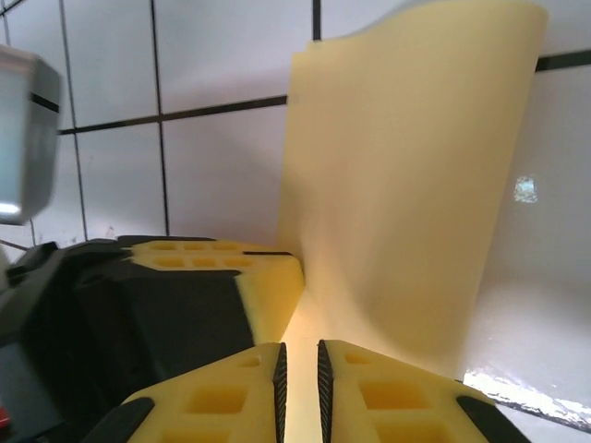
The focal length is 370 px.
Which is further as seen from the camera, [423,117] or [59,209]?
[59,209]

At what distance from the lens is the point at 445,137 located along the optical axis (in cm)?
11.5

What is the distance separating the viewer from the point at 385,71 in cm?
12.3

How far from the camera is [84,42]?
231mm

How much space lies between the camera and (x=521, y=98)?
0.10m

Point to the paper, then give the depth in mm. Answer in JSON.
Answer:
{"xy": [406, 166], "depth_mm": 123}

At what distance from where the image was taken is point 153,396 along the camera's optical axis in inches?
2.53

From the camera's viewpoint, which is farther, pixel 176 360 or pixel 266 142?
pixel 266 142

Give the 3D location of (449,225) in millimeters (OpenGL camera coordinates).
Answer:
(50, 0, -118)

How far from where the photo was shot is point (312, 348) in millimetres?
157

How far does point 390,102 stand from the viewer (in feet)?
0.41

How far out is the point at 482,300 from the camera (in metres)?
0.12

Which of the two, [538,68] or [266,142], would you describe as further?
[266,142]

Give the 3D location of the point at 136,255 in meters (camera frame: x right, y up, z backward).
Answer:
(-0.055, -0.010, -0.126)

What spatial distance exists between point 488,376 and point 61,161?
11.86 inches

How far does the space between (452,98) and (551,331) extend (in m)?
0.07

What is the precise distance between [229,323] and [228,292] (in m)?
0.01

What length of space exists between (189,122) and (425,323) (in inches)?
5.62
